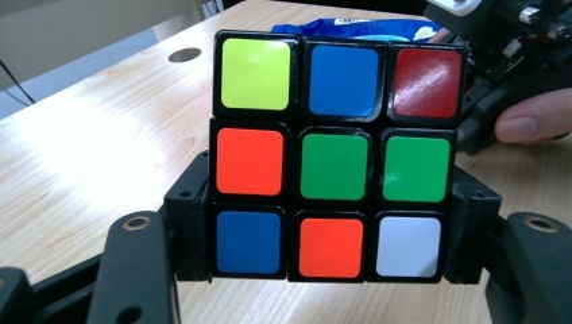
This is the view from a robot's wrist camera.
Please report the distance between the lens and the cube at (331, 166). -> 3.0 inches
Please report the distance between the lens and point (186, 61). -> 16.4 inches
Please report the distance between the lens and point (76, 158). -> 11.1 inches
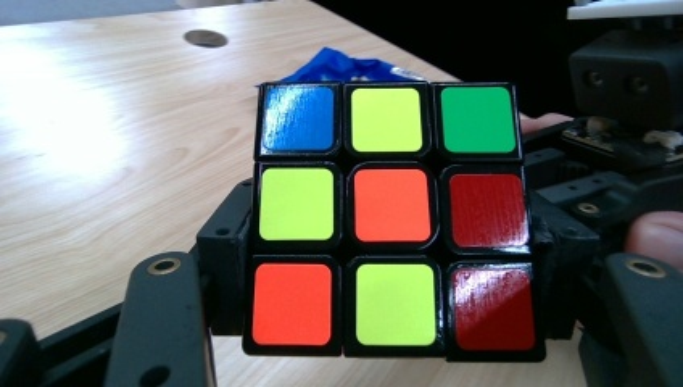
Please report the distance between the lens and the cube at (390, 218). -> 3.0 inches
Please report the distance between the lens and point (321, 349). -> 2.8 inches
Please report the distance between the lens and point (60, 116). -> 10.5 inches
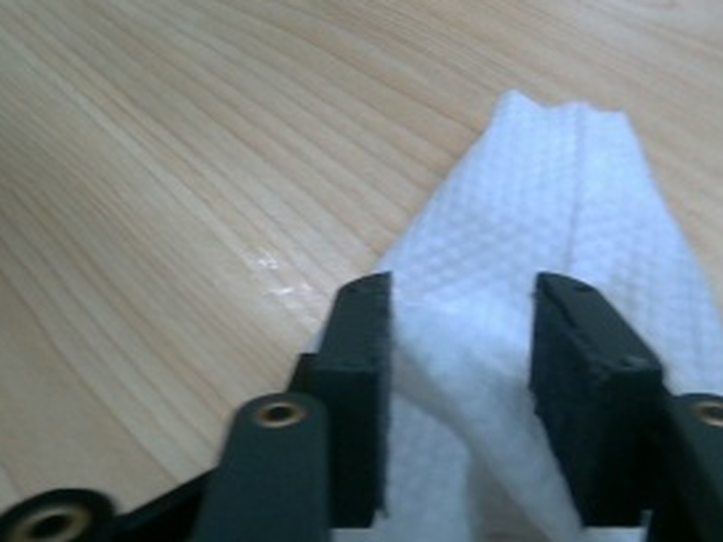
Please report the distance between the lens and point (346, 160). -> 6.2 inches
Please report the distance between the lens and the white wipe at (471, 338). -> 4.0 inches
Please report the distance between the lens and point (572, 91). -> 6.7 inches
